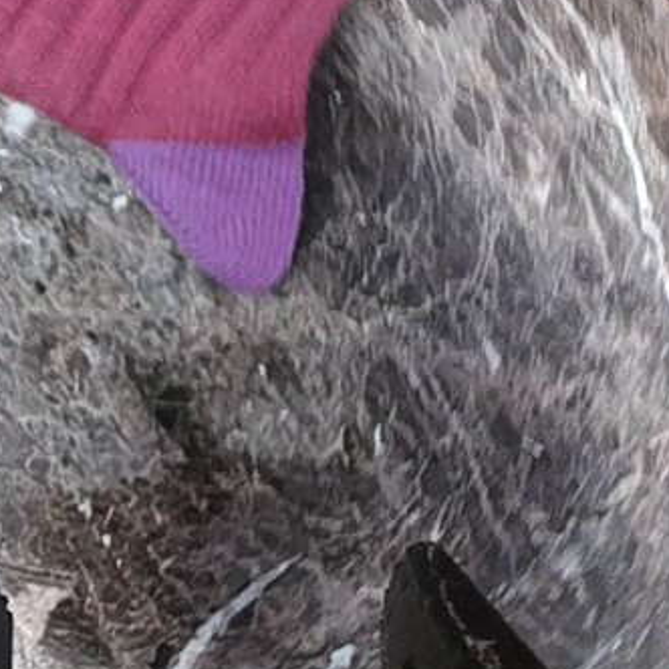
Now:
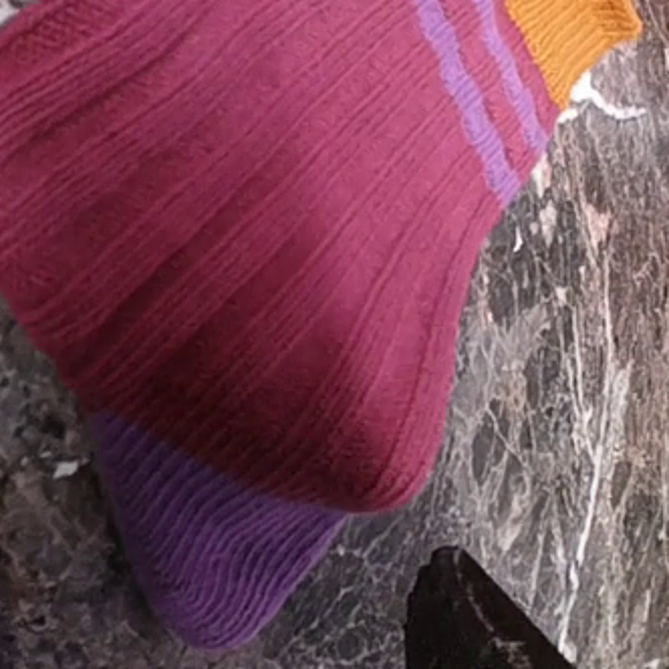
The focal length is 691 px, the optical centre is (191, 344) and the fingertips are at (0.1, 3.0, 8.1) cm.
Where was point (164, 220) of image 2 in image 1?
[94, 29]
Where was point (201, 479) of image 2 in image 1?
[180, 154]
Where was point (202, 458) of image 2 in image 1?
[173, 140]
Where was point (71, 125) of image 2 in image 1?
[24, 7]
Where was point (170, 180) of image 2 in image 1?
[89, 10]
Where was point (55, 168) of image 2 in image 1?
[25, 30]
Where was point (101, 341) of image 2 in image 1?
[87, 100]
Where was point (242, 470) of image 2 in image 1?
[199, 136]
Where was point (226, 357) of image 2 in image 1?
[162, 82]
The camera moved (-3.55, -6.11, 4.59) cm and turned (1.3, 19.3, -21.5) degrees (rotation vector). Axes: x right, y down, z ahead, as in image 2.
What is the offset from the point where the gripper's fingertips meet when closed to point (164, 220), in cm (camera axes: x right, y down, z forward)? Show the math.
Match in image 1: (94, 29)
Lens distortion: too large to triangulate
Estimated depth: about 8.3 cm
Right of the camera = (x - centre x) * depth / focal length = (164 - 191) * 8.3 / 691 = -0.3 cm
Down from the camera = (y - centre y) * depth / focal length = (220 - 344) * 8.3 / 691 = -1.5 cm
Offset = (right, down, depth) - fingertips = (-0.3, -1.5, 8.3) - (0.1, 3.0, 8.1) = (-0.4, -4.5, 0.2) cm
If I closed now, would that point be between the fingertips? no
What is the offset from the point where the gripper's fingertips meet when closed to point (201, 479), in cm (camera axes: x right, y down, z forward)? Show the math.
Match in image 1: (180, 154)
Lens distortion: small
Corrected for the turn = (180, 154) rotated by (-1.3, -19.3, 21.5) degrees = (16, 127)
Shift in y = 127 - 479 = -352 px
Pixels from centre = 127 - 344 = -217 px
Depth = (focal length * move down - pixels from centre * move ahead) / shift = (691 * (-6.11) - (-217) * 4.59) / (-352) = (-4222.01 - (-996.03)) / (-352) = -3225.98 / (-352) = 9.2 cm
Right of the camera = (x - centre x) * depth / focal length = (201 - 191) * 9.2 / 691 = 0.1 cm
Down from the camera = (y - centre y) * depth / focal length = (479 - 344) * 9.2 / 691 = 1.8 cm
Offset = (right, down, depth) - fingertips = (0.1, 1.8, 9.2) - (0.1, 3.0, 8.1) = (0.0, -1.2, 1.1) cm
If I closed now, would that point be between the fingertips? no
